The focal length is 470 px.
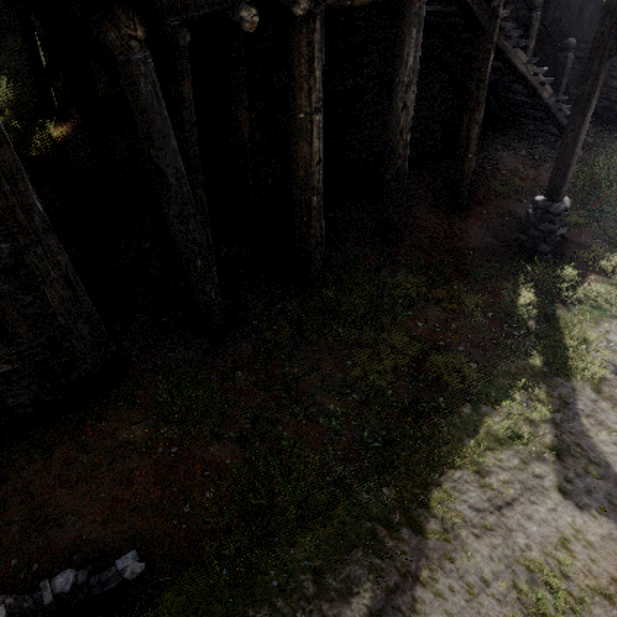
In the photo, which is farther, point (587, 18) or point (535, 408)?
point (587, 18)

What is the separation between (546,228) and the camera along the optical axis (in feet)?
33.2

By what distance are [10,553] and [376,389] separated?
5353 millimetres

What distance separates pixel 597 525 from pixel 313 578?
3.41m

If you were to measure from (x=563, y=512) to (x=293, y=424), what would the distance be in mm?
3490

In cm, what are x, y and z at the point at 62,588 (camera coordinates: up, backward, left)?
(-281, -458, 249)

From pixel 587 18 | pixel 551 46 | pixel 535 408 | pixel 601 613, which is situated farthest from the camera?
pixel 551 46

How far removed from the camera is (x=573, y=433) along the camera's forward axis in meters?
6.94

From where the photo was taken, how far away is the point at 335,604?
504 cm

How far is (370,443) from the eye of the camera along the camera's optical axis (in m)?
6.76

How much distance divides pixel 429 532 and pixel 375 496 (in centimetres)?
73

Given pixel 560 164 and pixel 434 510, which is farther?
pixel 560 164

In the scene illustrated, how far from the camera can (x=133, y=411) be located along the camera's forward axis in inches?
277

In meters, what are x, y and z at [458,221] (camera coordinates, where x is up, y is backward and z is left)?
(2.15, -11.80, -3.59)

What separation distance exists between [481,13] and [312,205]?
5.08 m

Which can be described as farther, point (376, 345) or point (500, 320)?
point (500, 320)

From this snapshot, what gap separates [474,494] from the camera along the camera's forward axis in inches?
242

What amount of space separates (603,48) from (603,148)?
7740 mm

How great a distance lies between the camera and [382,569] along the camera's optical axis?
17.6 ft

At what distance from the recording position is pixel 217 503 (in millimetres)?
5994

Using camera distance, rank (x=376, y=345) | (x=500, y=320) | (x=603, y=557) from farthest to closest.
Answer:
(x=500, y=320)
(x=376, y=345)
(x=603, y=557)

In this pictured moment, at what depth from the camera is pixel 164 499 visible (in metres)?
5.99

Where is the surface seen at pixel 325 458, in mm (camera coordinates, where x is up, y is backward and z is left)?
(-2046, -6555, -193)
